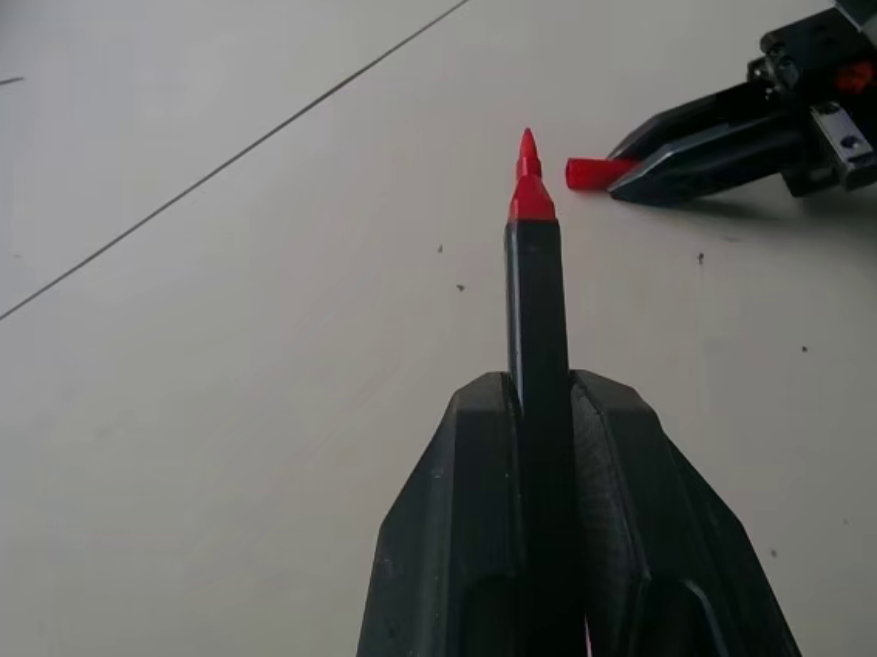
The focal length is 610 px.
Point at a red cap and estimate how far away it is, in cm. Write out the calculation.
Pixel: (590, 175)
Endpoints: (566, 174), (622, 175)
Apparent span = sqrt((622 - 566)^2 + (175 - 174)^2) = 56 px
Actual span ≈ 2.2 cm
Depth = focal length * actual span / apparent span = 610 * 2.2 / 56 = 24.0 cm
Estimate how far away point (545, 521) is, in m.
0.078
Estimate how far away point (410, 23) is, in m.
0.292
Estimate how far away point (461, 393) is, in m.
0.086
